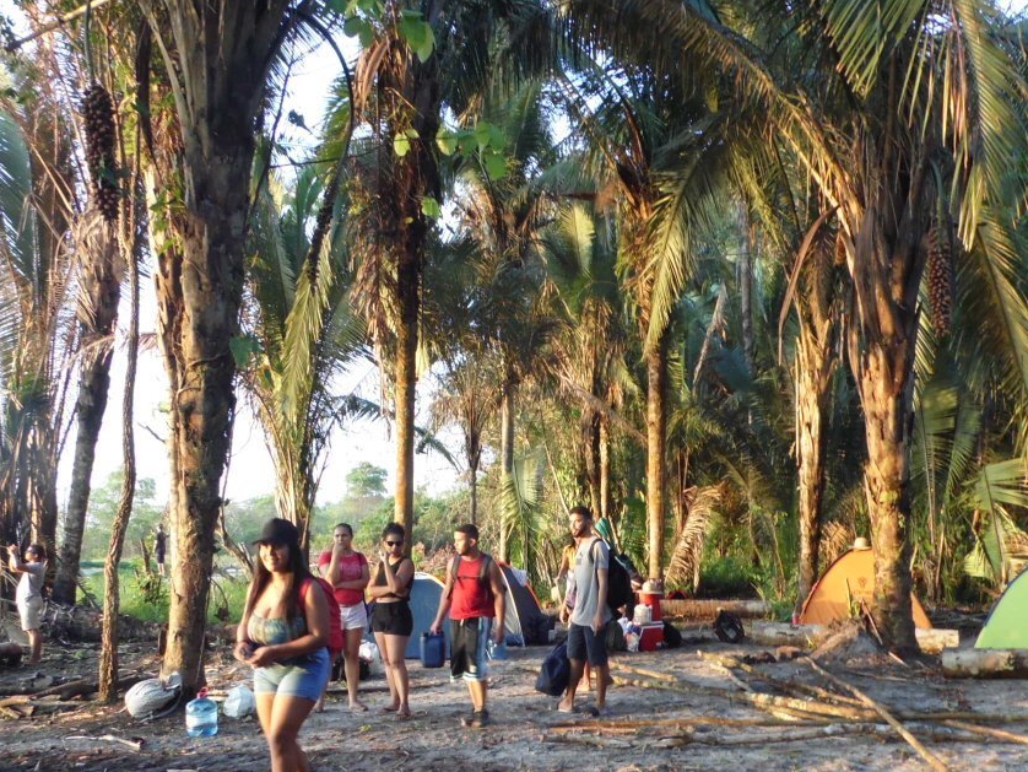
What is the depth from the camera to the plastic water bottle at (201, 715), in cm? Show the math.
Opposite edges: (201, 693), (201, 737)
Physical size parallel to the image plane ≈ 34.2 cm
Size in the image = 737 − 693 = 44 px
Focal length ≈ 1030 px
Depth = focal length × physical size ÷ size in the image = 1030 × 34.2 ÷ 44 = 800.6 cm
